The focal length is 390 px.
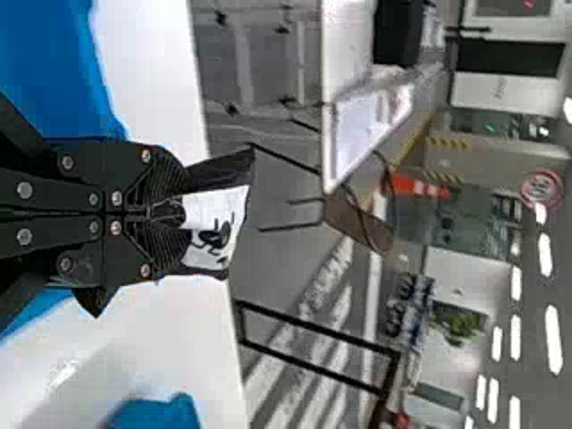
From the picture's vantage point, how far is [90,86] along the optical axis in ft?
0.99

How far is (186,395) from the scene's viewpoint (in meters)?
0.48

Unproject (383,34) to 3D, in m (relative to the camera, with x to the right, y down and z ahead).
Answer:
(0.317, -0.585, 1.229)

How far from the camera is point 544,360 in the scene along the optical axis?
5626mm

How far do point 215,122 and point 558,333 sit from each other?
19.401 feet

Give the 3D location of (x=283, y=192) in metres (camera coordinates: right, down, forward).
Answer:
(-0.013, -0.145, 2.519)

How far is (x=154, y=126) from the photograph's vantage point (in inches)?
17.75

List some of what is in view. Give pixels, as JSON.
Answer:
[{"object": "black packet", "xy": [220, 229]}]

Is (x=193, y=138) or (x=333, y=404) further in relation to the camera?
(x=333, y=404)

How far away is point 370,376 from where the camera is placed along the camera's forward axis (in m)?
6.12

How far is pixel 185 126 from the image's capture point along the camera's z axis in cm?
49.5

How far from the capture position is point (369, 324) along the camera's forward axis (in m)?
6.08

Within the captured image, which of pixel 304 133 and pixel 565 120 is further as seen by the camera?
pixel 565 120

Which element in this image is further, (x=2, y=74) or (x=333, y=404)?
(x=333, y=404)

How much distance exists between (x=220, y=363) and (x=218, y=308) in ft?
0.37

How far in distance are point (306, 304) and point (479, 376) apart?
275.01 inches

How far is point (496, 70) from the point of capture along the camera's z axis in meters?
7.69

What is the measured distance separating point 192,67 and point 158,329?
1.121 feet
